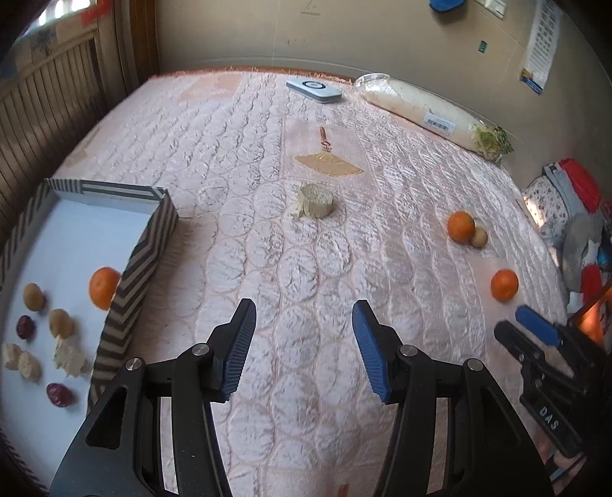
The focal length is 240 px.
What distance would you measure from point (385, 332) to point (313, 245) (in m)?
0.113

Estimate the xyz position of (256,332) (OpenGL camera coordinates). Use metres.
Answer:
(-0.031, -0.056, -0.150)

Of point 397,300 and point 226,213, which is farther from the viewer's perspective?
point 226,213

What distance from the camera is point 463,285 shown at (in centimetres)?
19.1

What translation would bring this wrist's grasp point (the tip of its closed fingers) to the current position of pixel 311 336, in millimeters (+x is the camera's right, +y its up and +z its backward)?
(6, -24, -23)

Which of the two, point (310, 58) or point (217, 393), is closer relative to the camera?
point (217, 393)

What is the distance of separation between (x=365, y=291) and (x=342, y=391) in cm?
7.7

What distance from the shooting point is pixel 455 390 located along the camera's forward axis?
6.0cm

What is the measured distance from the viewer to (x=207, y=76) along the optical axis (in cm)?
37.5

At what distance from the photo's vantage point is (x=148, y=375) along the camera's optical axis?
63 mm

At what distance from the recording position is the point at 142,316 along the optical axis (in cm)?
13.9

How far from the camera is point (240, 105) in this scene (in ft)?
0.992

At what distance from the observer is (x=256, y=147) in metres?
0.249

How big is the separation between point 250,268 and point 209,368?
0.347ft

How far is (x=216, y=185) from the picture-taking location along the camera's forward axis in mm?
211

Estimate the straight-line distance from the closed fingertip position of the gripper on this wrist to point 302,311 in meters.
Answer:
0.032

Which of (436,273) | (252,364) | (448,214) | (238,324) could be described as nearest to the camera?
(238,324)

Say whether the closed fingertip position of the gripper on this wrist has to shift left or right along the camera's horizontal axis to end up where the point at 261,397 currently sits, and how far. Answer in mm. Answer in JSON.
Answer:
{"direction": "left", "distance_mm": 26}

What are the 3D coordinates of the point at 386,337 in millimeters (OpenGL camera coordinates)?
(34, -35, -87)

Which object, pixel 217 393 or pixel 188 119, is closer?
pixel 217 393

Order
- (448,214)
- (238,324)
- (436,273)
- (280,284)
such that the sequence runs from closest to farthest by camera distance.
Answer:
(238,324) → (280,284) → (436,273) → (448,214)

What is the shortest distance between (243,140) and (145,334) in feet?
0.758

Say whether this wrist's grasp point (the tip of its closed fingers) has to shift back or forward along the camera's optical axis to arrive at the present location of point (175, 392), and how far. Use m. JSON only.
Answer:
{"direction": "back", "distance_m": 0.077}

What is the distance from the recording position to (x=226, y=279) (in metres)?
0.165

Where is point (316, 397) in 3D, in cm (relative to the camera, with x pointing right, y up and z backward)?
(0.9, -9.6, -13.2)

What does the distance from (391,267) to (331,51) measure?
0.674 metres

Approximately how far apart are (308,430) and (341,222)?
0.556ft
